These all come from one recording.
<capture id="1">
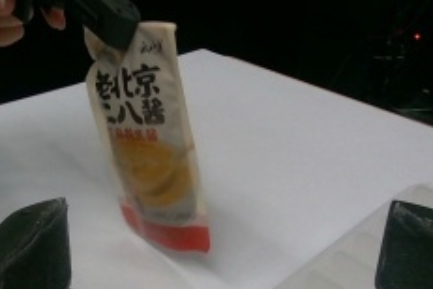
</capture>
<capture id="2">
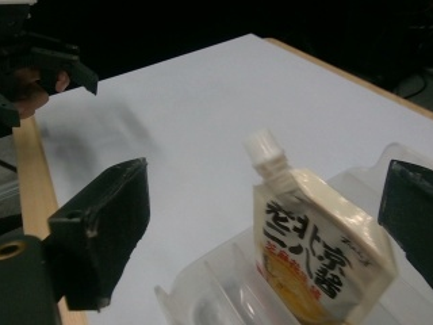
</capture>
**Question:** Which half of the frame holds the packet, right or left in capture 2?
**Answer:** right

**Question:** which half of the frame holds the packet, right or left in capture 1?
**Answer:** left

